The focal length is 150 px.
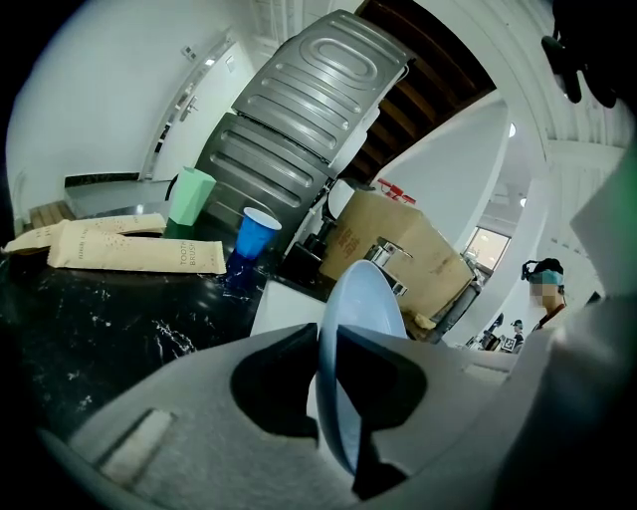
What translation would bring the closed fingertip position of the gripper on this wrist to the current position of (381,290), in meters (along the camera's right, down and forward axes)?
(0.067, -0.006, 0.063)

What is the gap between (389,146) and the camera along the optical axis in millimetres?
1468

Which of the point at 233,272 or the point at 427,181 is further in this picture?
the point at 427,181

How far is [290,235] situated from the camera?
0.614 meters

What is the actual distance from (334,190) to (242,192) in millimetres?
949

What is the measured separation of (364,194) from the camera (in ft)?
2.210

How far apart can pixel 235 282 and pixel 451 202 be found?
1253 mm

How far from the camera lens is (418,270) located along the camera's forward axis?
0.446 m

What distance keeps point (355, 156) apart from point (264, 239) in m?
2.117

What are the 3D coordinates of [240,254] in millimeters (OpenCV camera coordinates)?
(-145, 6, 255)

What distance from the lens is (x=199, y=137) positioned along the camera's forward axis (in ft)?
1.351

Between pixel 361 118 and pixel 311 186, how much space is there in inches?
14.03

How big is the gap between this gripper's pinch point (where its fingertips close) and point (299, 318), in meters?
0.226

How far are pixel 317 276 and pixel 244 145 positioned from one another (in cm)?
54.0

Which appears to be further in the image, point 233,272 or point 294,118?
point 294,118

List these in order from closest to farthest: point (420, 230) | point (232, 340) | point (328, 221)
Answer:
point (232, 340) < point (328, 221) < point (420, 230)

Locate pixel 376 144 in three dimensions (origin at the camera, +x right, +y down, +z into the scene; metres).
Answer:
(0.709, -1.337, 1.593)

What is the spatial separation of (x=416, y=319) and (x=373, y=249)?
37.0 centimetres

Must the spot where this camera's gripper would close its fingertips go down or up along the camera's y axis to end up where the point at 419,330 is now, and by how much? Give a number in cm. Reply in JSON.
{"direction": "down", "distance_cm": 22.6}

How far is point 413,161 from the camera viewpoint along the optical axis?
1.392 metres

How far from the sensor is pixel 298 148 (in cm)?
49.6

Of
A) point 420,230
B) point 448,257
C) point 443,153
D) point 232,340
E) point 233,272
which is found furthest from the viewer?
point 443,153

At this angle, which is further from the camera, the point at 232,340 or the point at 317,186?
the point at 317,186

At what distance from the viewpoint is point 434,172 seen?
1053mm

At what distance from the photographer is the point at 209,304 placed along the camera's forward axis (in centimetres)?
13.6

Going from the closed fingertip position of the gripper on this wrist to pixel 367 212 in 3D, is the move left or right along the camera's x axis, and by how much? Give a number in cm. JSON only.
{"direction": "right", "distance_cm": 18.4}

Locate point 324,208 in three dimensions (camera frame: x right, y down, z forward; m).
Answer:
(0.042, -0.374, 1.288)
